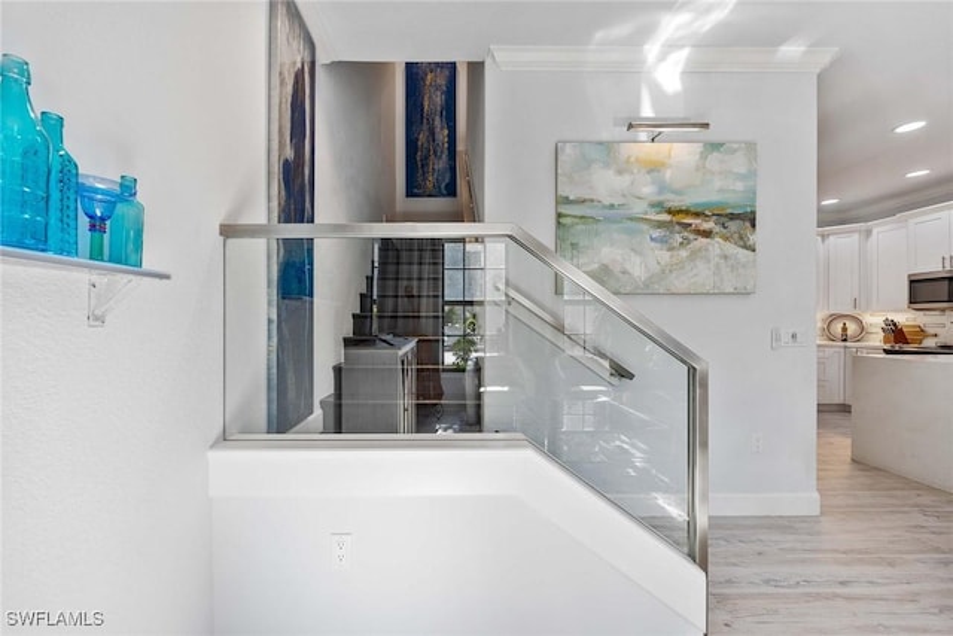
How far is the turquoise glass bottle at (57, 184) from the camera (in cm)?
93.0
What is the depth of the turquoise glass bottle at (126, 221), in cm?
112.4
